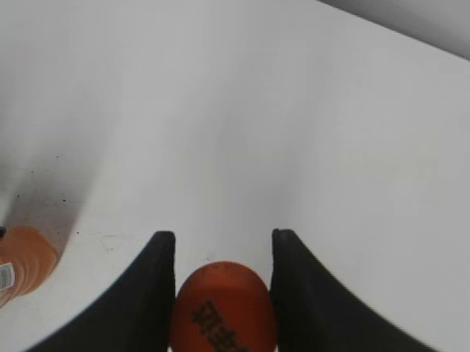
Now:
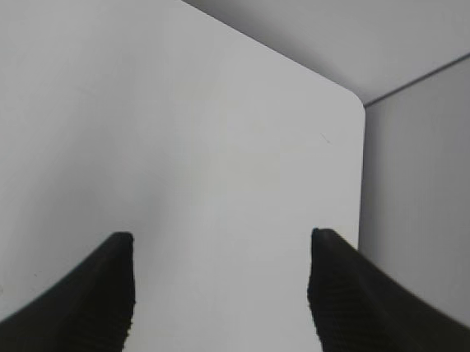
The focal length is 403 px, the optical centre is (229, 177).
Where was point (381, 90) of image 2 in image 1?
out of view
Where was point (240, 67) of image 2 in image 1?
[409, 75]
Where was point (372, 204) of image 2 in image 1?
out of view
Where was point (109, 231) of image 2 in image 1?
[286, 223]
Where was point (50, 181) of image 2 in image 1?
[246, 183]
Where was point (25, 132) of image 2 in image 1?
[230, 146]
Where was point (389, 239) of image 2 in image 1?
out of view
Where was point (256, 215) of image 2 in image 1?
[413, 217]
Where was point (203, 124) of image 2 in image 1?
[368, 134]
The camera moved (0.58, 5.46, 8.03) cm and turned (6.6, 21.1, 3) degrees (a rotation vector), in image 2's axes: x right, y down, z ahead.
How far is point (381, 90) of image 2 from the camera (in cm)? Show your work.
Match in image 1: out of view, so can't triangulate
Depth ≈ 53.0 cm
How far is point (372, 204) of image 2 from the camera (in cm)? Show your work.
Match in image 1: out of view, so can't triangulate
Depth ≈ 49.5 cm
